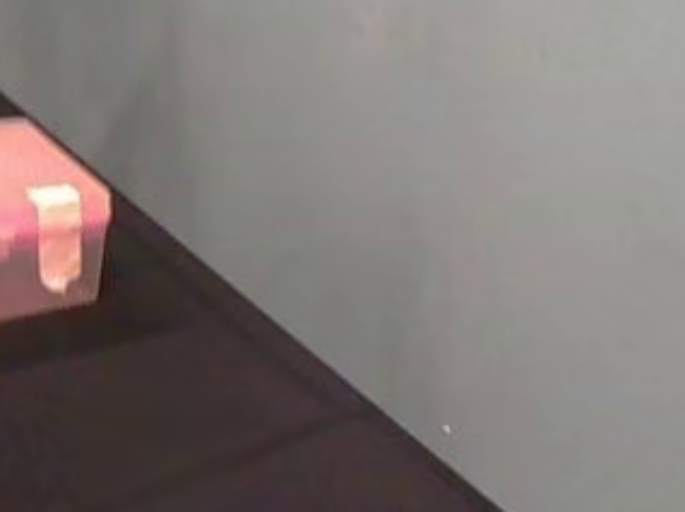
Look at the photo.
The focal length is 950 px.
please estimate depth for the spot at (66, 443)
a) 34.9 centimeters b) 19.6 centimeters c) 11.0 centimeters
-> a)
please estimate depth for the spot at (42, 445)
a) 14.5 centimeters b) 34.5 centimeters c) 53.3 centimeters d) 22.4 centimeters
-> b)
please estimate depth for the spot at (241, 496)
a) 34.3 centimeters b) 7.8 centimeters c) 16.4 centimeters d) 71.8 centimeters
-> a)
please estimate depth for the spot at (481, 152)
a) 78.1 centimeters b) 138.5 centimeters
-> a)
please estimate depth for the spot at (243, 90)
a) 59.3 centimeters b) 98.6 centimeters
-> b)
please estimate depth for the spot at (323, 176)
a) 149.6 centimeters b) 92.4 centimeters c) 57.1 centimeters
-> b)
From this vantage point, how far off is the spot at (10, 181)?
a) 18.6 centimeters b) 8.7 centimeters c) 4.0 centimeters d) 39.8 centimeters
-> d)
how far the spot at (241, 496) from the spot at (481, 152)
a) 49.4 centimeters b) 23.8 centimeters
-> a)
